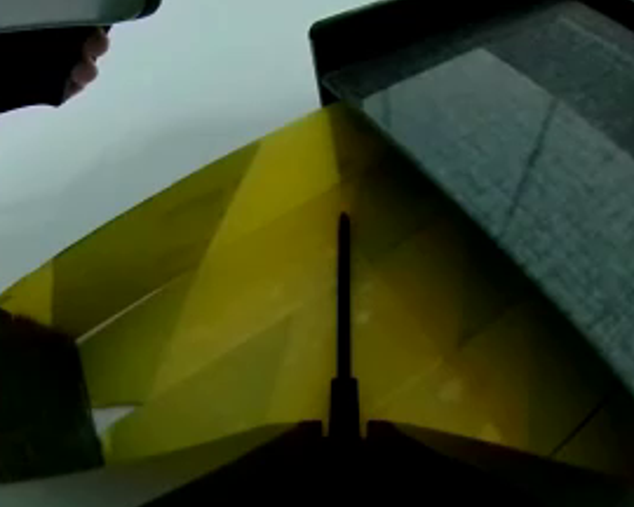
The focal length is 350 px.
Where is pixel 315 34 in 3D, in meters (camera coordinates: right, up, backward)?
(-0.001, 0.072, -0.105)

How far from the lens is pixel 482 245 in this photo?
0.136m

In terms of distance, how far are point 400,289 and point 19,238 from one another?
0.233 meters

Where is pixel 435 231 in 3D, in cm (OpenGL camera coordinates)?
(4.9, 0.9, -14.3)

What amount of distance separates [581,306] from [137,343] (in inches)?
6.18

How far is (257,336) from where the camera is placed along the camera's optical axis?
0.444 ft

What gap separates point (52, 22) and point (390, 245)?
154mm

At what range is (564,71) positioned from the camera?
0.104 m

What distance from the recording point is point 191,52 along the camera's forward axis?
0.267 metres

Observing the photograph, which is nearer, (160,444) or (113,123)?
(160,444)

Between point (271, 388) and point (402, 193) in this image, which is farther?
point (402, 193)

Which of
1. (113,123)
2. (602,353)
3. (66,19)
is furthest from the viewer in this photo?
(113,123)

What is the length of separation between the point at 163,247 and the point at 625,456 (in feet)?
0.619

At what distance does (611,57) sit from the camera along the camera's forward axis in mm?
105

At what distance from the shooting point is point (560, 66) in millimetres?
105

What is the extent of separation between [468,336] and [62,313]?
0.162m

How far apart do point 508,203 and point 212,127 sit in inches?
7.10

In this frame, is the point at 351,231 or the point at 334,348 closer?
the point at 334,348

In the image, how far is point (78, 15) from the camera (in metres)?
0.098

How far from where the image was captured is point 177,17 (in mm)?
321

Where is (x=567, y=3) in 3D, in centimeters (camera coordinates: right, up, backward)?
(12.0, 12.3, -12.7)

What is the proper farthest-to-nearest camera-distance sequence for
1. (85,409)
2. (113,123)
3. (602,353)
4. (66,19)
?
(113,123) → (85,409) → (66,19) → (602,353)

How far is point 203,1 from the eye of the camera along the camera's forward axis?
334 mm
